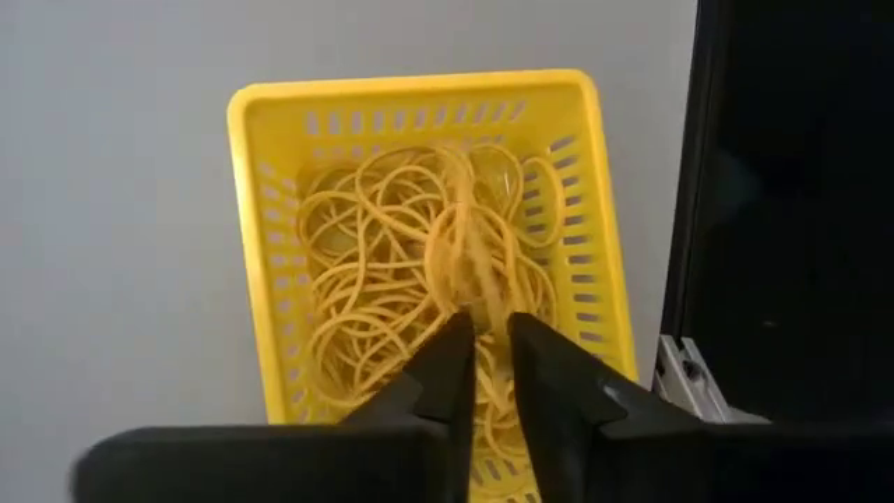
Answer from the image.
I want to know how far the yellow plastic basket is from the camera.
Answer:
0.140 meters
